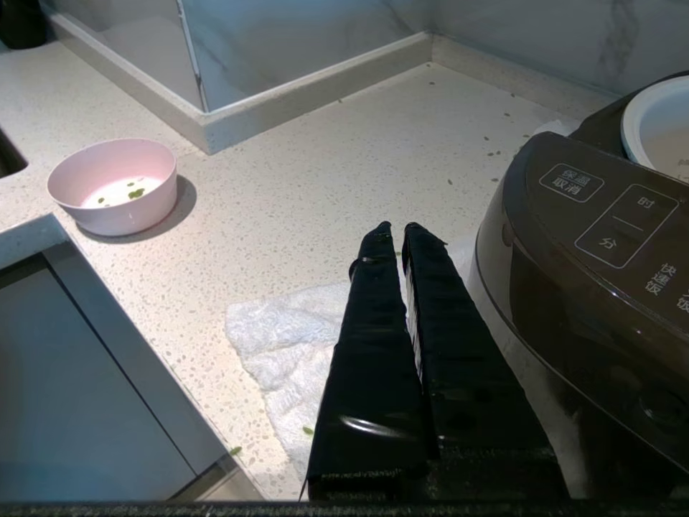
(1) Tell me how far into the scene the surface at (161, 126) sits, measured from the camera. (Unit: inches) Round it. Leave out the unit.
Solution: 24
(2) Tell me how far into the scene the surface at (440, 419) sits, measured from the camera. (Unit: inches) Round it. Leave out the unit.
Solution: 3
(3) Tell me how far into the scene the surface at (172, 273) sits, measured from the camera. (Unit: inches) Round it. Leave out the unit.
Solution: 17
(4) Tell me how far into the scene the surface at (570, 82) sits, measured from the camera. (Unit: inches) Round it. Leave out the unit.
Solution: 24
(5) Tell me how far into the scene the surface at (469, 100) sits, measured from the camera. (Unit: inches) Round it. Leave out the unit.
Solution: 25
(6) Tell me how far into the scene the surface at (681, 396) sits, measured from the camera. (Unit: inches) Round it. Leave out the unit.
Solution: 5
